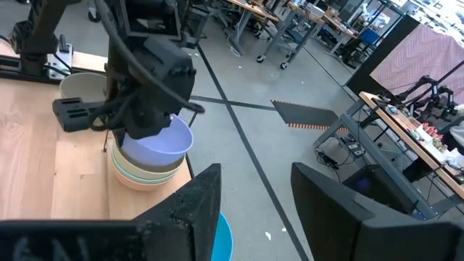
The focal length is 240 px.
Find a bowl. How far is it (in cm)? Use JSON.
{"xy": [155, 151], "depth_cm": 43.6}
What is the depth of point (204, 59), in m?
3.116
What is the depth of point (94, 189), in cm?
52.9
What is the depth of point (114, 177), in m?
0.525
